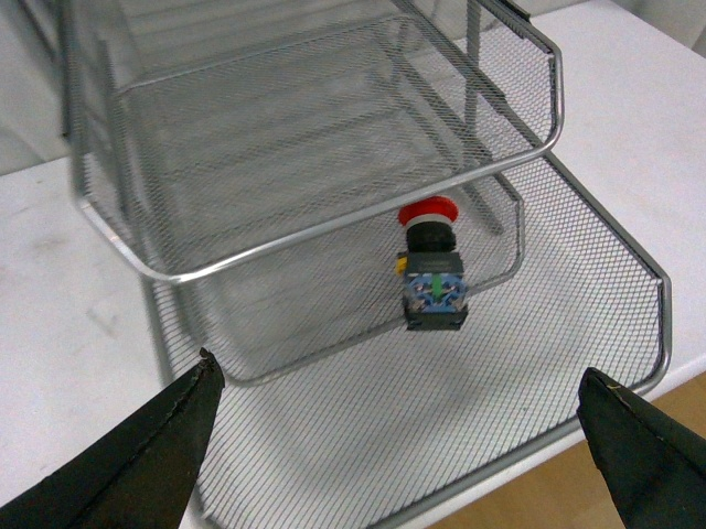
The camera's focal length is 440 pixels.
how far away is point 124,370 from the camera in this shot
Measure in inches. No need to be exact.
Close to 14 in.
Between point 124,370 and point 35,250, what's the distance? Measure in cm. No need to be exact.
I get 17 cm.
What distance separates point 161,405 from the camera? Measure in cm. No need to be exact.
8 cm or so.
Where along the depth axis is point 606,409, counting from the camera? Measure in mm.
89 mm from the camera.
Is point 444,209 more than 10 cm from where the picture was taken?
Yes
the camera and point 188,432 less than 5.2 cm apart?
No
